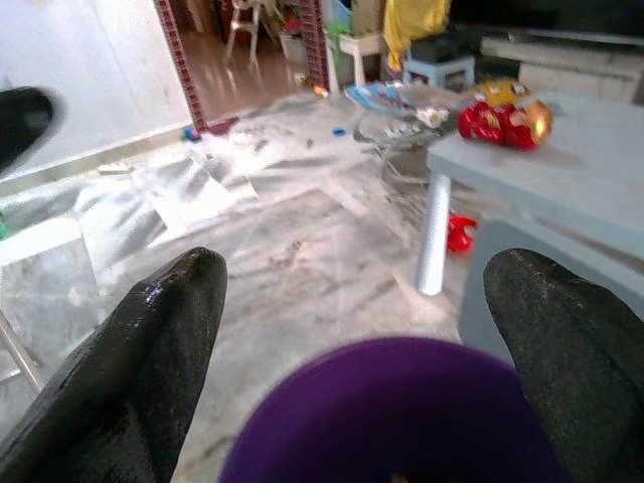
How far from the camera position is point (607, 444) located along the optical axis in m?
0.066

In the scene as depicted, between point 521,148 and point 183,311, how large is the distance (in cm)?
90.8

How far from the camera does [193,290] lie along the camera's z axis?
8.0 cm

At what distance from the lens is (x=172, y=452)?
7.0cm

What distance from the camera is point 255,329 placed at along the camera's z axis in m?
1.142

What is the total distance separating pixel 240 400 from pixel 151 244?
80.5cm

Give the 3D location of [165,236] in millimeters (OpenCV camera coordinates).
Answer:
(-590, 4, 1561)

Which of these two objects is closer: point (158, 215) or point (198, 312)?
point (198, 312)

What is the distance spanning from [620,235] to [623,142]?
12.52 inches

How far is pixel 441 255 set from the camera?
41.64 inches

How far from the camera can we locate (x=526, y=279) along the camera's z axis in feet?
0.279

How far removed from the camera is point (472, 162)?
833mm

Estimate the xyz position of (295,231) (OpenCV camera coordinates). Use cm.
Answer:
(-9.0, -1.5, 147.3)

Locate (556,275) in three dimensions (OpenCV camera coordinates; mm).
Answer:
(47, 8, 80)

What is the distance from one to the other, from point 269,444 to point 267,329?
0.822 m

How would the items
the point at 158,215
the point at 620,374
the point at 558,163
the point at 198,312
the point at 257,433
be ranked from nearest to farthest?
the point at 620,374 < the point at 198,312 < the point at 257,433 < the point at 558,163 < the point at 158,215

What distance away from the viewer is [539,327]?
8.0 cm

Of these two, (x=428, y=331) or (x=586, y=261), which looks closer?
(x=586, y=261)

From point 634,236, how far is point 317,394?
557 millimetres

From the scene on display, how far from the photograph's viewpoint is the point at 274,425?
329 millimetres

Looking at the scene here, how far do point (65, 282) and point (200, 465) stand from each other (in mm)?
894

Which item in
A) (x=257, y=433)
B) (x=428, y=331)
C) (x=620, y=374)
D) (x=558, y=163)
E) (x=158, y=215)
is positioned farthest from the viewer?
(x=158, y=215)
